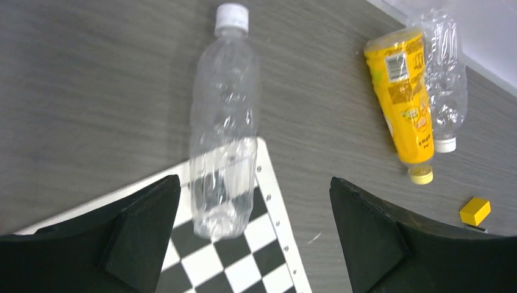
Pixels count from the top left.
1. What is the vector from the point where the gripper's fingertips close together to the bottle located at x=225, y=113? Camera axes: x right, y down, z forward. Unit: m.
[-0.026, -0.048, 0.082]
